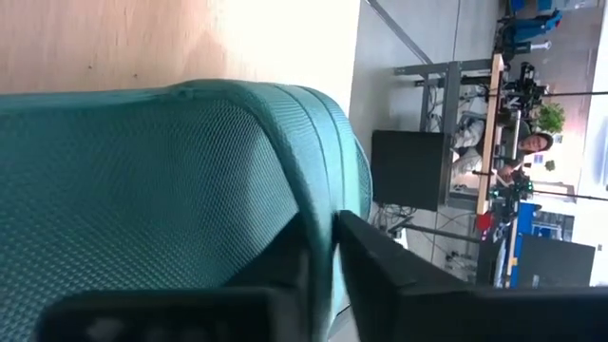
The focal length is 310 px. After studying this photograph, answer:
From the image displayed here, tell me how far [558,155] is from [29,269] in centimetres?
492.8

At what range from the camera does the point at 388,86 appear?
104.84 inches

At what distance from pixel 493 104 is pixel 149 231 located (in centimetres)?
288.3

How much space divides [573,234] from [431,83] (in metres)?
2.616

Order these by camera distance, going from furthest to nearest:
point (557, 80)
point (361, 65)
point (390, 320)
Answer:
1. point (557, 80)
2. point (361, 65)
3. point (390, 320)

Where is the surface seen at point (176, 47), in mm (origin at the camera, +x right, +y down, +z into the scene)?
(-47, -45, 115)

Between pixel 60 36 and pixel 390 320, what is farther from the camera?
pixel 60 36

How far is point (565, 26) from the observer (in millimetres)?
4193

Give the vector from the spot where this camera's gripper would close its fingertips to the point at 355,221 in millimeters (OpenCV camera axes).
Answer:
(5, -2, -16)

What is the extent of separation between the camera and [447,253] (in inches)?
143.42

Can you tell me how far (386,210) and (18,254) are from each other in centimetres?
294.1

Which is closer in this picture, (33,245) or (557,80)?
(33,245)

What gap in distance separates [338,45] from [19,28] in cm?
16.6

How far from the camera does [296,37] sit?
17.1 cm

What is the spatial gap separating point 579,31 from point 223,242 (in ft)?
18.805

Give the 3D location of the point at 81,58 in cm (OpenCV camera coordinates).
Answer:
(-6.7, -3.3, 9.3)

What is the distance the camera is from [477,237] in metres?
2.766

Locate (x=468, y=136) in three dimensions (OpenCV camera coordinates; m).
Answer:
(1.463, -0.281, 2.709)

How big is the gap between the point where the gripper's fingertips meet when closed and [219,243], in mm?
47

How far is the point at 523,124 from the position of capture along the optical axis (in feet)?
8.618

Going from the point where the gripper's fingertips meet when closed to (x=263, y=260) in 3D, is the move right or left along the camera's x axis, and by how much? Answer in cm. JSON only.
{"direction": "left", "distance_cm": 1.9}

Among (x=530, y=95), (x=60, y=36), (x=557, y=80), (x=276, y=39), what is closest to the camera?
(x=60, y=36)

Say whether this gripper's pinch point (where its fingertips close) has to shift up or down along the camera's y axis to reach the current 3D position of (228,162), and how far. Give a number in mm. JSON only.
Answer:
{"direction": "up", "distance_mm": 21}

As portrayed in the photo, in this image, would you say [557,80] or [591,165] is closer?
[591,165]

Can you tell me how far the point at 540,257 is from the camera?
2.390m

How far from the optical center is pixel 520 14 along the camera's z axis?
4797mm

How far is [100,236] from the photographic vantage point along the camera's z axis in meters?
0.100
